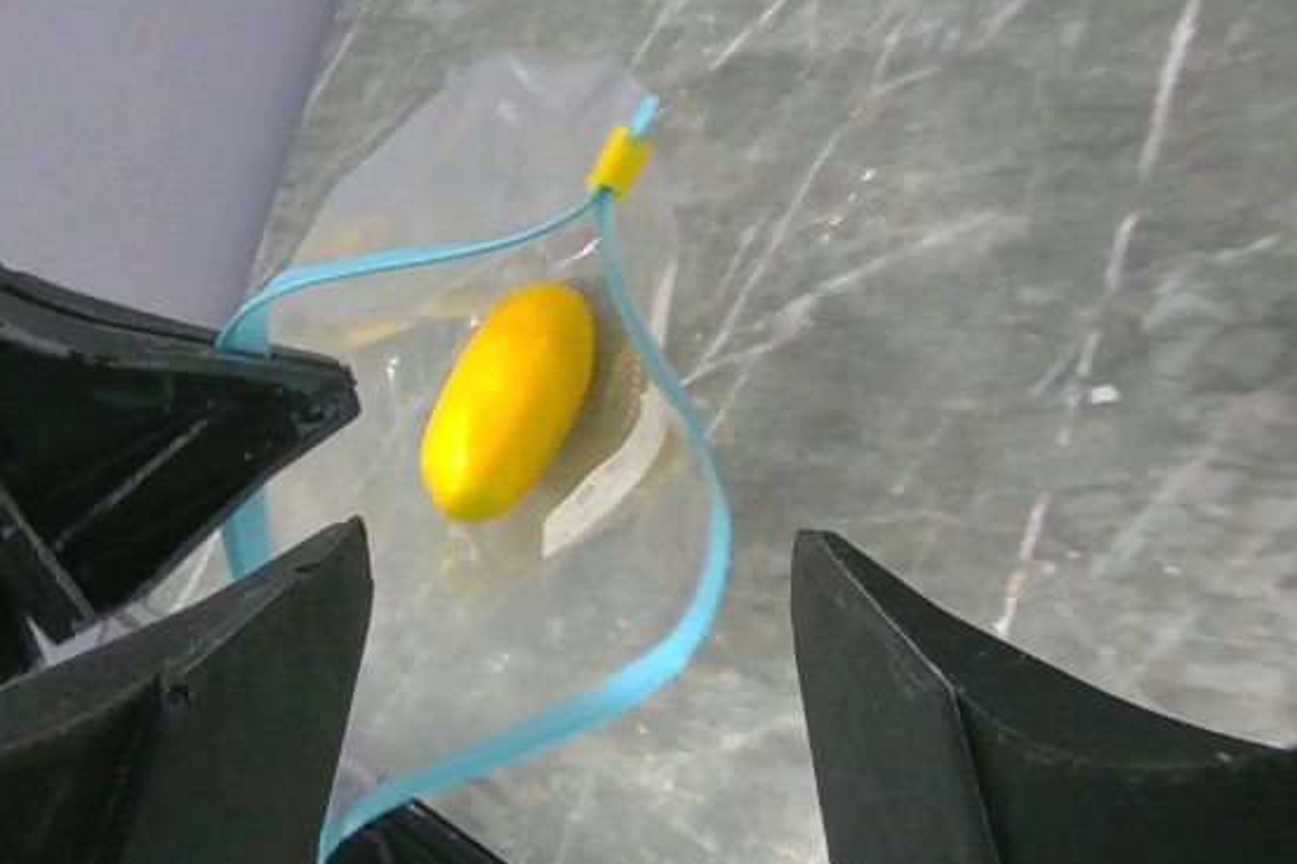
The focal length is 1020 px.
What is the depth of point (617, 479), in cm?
44.5
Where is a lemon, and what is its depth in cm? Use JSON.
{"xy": [502, 417], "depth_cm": 40.6}
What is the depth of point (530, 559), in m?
0.470
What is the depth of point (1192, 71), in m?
0.342
